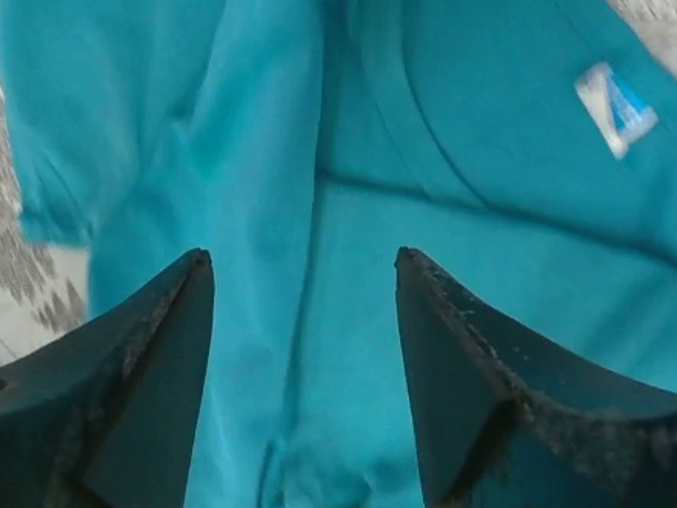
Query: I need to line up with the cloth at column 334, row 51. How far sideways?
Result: 0.4 in right
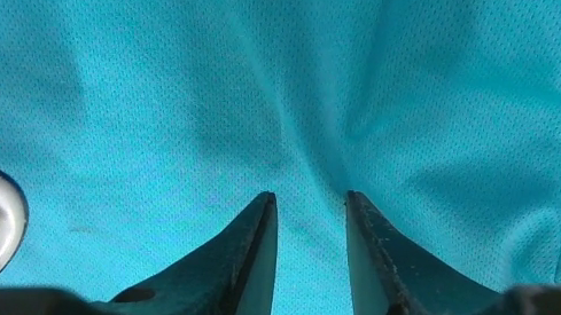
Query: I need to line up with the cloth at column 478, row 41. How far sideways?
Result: 1.8 in right
